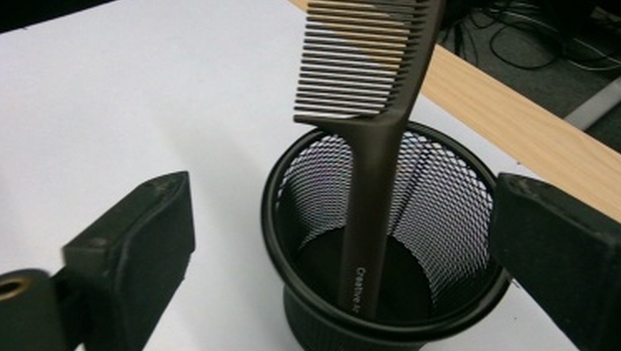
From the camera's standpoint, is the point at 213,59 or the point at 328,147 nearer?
the point at 328,147

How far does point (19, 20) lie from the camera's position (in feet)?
1.506

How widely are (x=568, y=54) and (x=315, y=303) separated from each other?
1690 mm

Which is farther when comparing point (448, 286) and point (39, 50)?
point (39, 50)

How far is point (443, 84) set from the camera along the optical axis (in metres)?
0.343

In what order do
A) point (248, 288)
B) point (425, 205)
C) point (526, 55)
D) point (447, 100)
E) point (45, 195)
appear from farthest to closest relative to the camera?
point (526, 55) > point (447, 100) > point (45, 195) > point (248, 288) > point (425, 205)

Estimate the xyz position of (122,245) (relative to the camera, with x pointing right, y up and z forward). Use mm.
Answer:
(-31, -11, 59)

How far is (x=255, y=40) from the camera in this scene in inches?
13.93

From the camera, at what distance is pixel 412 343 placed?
0.347ft

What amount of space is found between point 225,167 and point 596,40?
175.3 centimetres

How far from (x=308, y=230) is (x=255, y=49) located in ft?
0.695

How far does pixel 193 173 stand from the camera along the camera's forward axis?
0.258 m

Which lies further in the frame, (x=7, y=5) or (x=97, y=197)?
(x=7, y=5)

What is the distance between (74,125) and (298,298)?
0.861ft

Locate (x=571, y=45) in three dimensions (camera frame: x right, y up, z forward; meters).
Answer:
(1.033, 0.514, 1.408)

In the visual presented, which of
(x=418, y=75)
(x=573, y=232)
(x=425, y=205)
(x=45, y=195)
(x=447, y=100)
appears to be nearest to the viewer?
(x=573, y=232)

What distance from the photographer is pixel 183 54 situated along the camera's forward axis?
0.339 m

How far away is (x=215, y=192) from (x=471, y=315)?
0.602ft

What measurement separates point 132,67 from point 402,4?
302mm

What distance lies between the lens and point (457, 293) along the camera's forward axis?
153 mm

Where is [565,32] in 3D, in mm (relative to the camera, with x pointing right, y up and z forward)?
(934, 526, 1306)

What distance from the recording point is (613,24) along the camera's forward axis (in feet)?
4.704

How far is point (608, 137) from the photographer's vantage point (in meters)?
1.140
